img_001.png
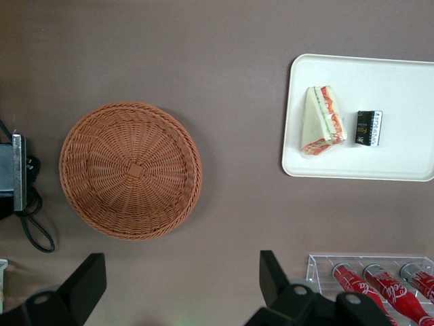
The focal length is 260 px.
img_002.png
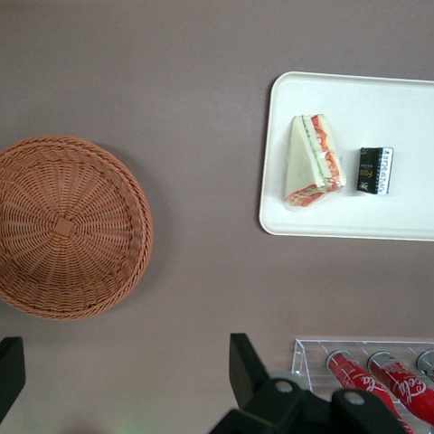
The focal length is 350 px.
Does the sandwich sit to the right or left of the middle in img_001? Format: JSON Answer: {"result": "right"}
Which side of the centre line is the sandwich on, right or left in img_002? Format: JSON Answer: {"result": "right"}
